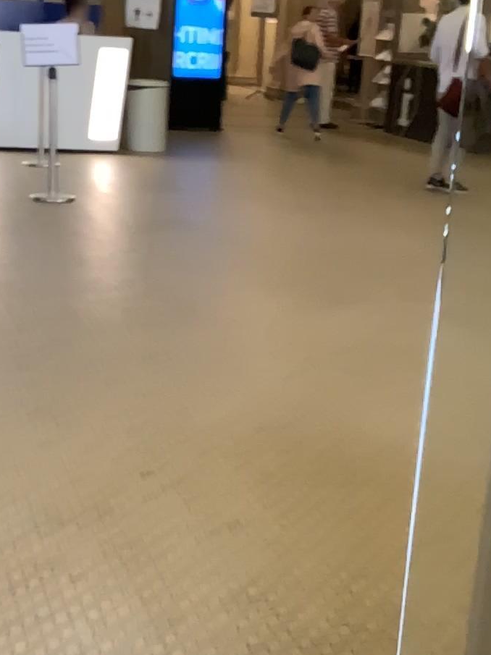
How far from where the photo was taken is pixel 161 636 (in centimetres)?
278

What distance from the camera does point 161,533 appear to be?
11.0ft

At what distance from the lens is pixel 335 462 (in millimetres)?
3970

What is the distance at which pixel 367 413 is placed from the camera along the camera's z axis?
14.6 ft

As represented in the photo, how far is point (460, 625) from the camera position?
2.85 metres

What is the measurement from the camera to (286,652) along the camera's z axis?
275cm
